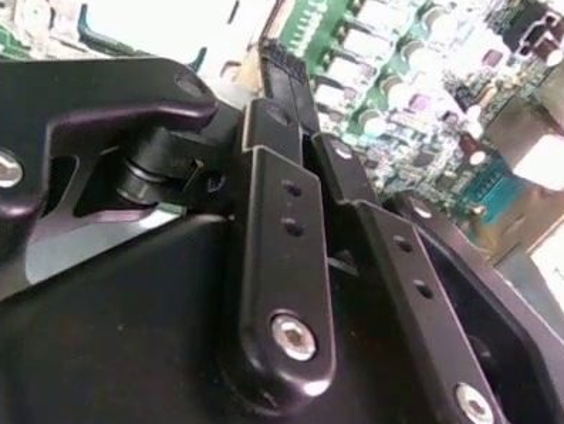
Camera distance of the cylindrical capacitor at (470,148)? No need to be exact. 22cm
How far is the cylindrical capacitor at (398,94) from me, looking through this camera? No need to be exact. 20cm
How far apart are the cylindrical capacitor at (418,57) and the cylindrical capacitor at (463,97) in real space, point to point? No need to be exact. 3cm
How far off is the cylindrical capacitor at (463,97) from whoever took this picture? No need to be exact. 21cm
